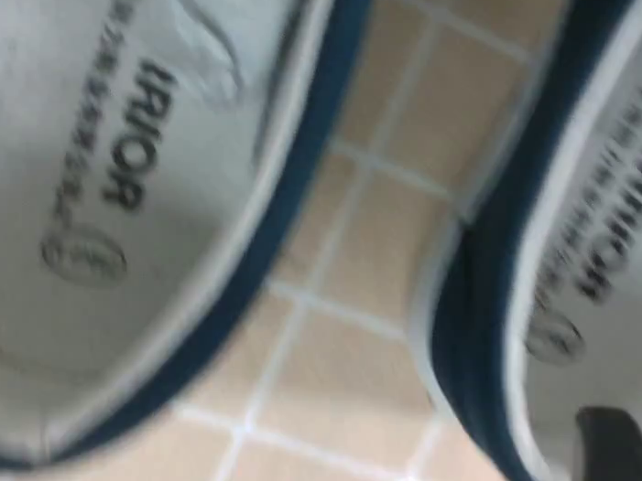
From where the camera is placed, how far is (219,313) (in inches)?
5.76

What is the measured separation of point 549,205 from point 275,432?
0.114m

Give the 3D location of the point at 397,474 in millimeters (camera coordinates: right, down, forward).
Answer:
(21, 66, 229)

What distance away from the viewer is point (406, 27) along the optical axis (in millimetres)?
207

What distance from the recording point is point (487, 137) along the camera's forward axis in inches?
8.39

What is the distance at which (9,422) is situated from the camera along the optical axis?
13.9cm

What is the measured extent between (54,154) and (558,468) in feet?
0.365

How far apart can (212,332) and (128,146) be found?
0.041 meters

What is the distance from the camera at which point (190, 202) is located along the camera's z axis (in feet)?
0.542

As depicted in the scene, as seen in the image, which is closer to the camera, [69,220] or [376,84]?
[69,220]

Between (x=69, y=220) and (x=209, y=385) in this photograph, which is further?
(x=209, y=385)

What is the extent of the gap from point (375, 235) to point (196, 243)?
6.3 cm

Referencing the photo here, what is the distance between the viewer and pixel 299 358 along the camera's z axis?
221 millimetres

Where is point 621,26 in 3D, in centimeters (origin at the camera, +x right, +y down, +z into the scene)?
(5.1, -3.7, 13.8)

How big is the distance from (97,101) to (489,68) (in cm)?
9.9

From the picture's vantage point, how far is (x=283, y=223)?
151 millimetres

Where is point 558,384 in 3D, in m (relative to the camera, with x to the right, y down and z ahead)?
(0.052, 0.031, 0.176)

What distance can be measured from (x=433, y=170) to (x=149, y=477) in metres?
0.110

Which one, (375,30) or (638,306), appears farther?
(375,30)

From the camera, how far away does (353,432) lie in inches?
8.88

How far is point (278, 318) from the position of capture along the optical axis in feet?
0.716
